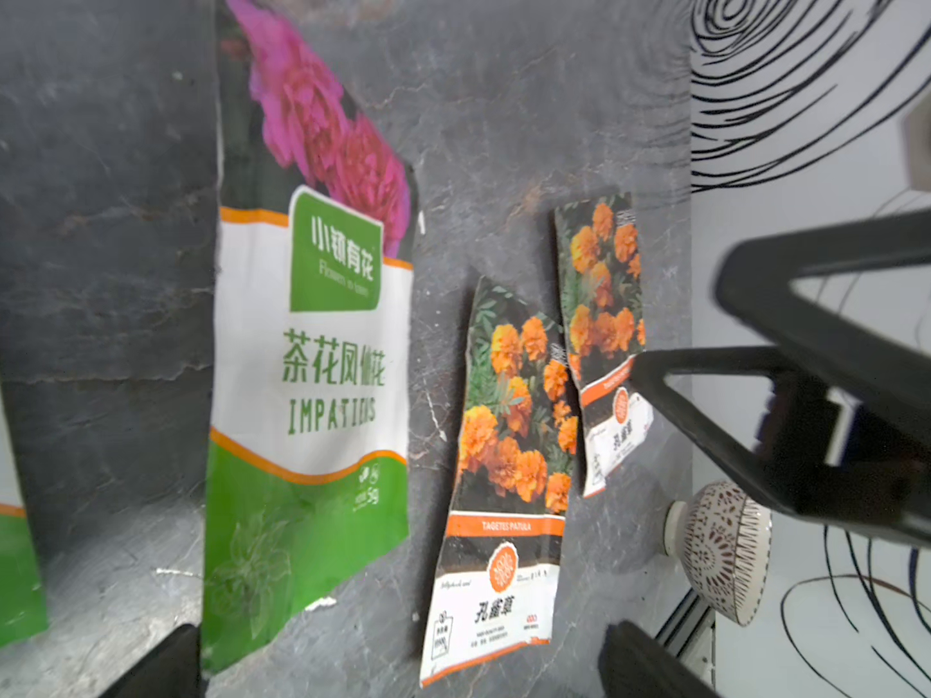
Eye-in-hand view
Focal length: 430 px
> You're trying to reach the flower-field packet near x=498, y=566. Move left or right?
Right
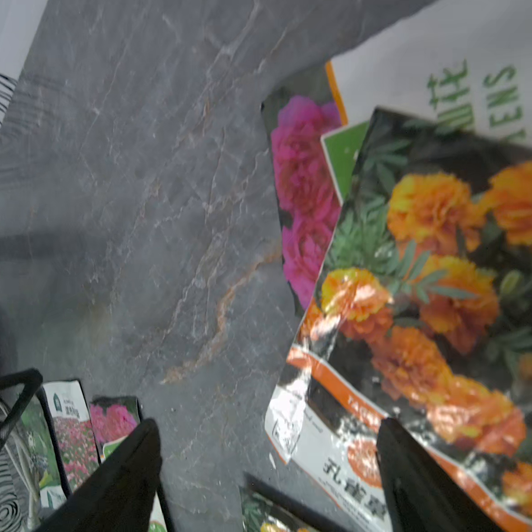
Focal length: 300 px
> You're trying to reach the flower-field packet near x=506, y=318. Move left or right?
Right
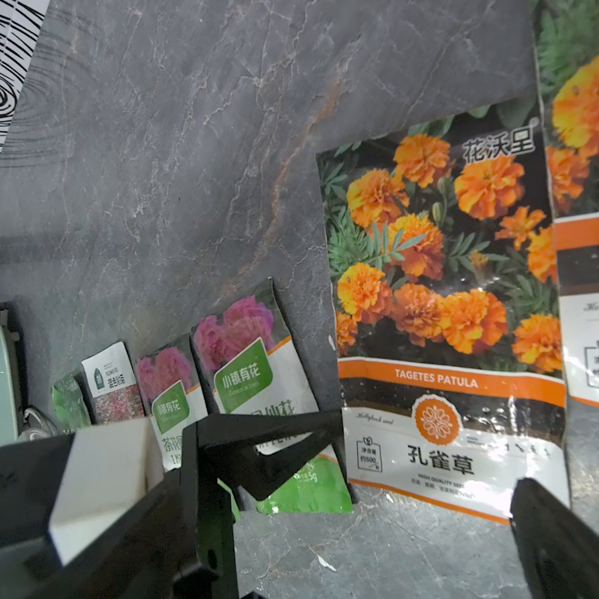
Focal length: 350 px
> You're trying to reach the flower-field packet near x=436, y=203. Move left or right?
Right
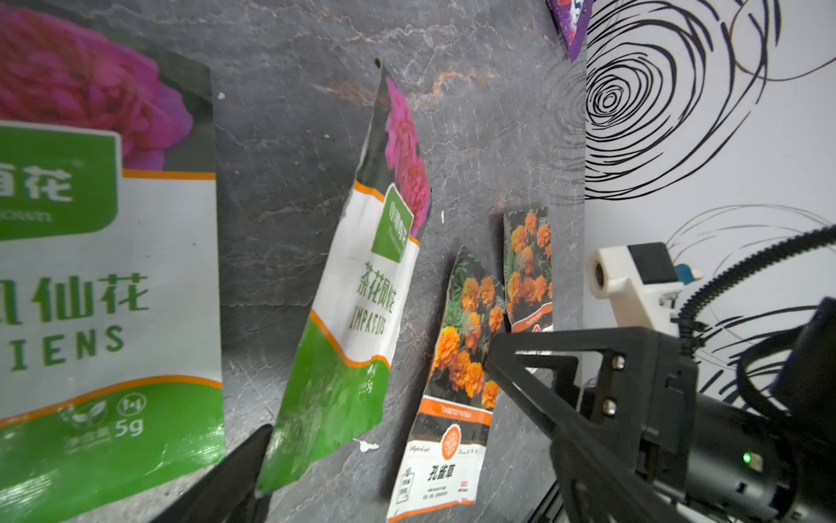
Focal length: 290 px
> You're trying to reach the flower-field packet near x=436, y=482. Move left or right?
Right
